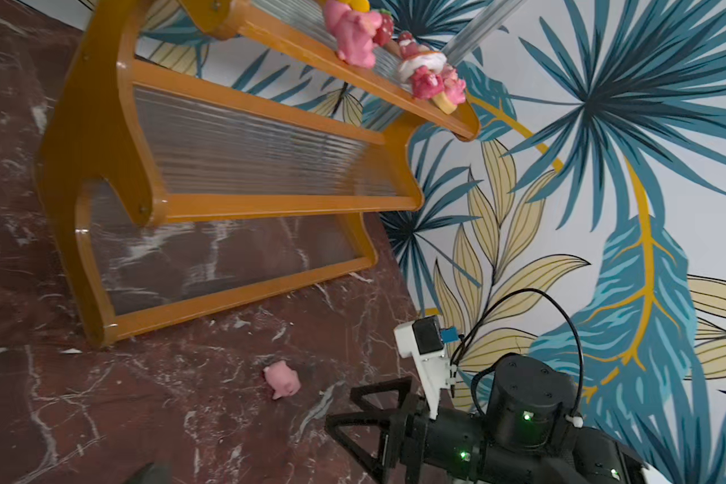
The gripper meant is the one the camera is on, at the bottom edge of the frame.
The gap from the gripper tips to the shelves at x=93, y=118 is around 12.8 inches.
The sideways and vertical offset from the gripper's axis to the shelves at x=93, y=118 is 8.0 inches left and 1.9 inches up.
